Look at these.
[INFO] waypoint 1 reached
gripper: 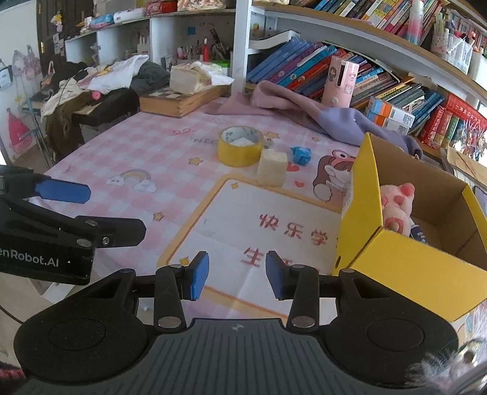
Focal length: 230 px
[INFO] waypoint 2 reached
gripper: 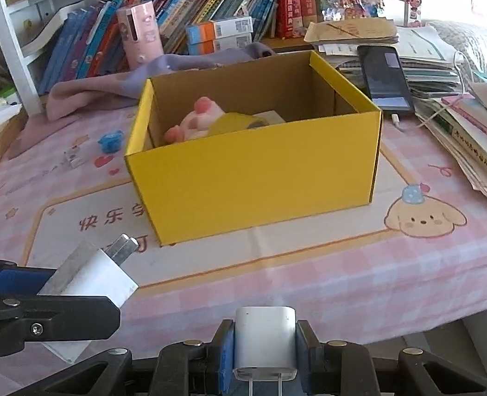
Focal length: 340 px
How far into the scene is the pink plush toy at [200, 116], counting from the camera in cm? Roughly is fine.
43 cm.
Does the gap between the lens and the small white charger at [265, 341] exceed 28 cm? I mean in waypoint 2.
No.
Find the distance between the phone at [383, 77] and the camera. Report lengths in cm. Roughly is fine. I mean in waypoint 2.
55 cm.
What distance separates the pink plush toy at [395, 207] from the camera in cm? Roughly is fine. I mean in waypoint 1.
26 cm.
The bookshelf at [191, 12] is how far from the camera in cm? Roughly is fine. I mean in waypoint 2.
75 cm.
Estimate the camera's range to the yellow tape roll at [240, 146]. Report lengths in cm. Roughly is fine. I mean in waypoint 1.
38 cm.
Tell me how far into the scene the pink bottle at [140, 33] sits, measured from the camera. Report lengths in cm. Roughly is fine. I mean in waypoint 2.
68 cm.
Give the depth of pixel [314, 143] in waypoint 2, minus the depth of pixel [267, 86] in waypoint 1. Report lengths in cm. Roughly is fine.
-26 cm.
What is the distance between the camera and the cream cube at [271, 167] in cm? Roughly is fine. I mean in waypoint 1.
35 cm.
